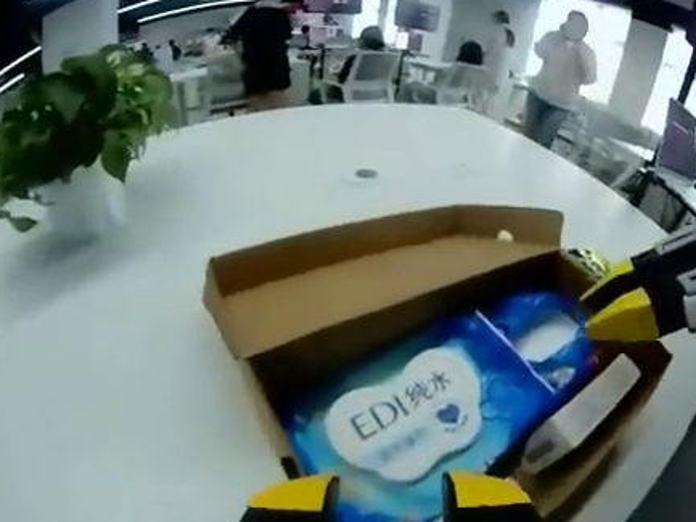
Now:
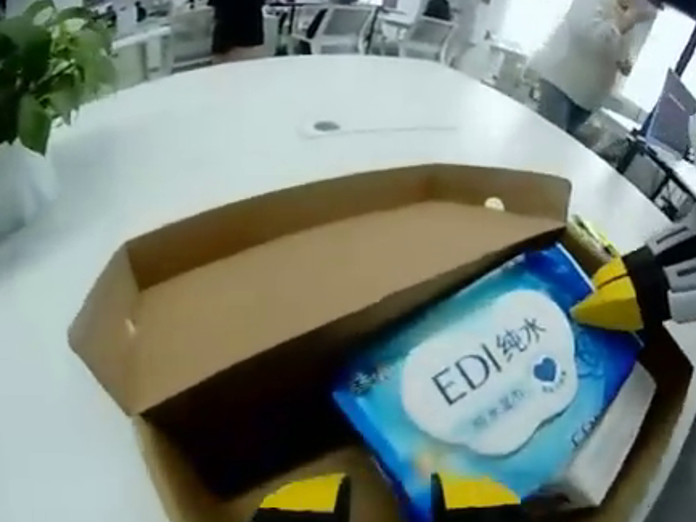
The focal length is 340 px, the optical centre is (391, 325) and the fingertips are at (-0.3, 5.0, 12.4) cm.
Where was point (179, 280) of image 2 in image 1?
[254, 291]
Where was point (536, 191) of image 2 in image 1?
[538, 225]
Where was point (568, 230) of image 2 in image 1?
[562, 256]
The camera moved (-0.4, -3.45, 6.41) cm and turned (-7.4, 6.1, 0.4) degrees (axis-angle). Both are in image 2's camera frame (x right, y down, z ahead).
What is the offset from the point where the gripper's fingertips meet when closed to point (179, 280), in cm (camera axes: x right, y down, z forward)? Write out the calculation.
In image 1: (254, 291)
Lens distortion: too large to triangulate
Depth ≈ 20.6 cm
Right of the camera ≈ -15.1 cm
Down from the camera ≈ -3.2 cm
Offset = (right, down, depth) - fingertips = (-15.1, -3.2, 20.6) - (-0.3, 5.0, 12.4) = (-14.8, -8.2, 8.2) cm
Between the fingers? no
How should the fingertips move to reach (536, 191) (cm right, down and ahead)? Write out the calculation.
In image 1: (538, 225)
Lens distortion: significant, but it mostly cancels in the depth
Without the rotation = (538, 225) rotated by (7.4, -6.1, -0.4) degrees = (502, 179)
Shift in x = 502 - 536 = -34 px
Pixels from centre = 502 - 391 = 111 px
Depth = (focal length × move right - pixels from centre × move ahead) / shift = (340 × (-0.4) - 111 × 6.41) / (-34) = (-136 - 711.51) / (-34) = -847.51 / (-34) = 24.9 cm
Right of the camera ≈ 12.0 cm
Down from the camera ≈ -11.1 cm
Offset = (right, down, depth) - fingertips = (12.0, -11.1, 24.9) - (-0.3, 5.0, 12.4) = (12.3, -16.1, 12.5) cm
Between the fingers? no
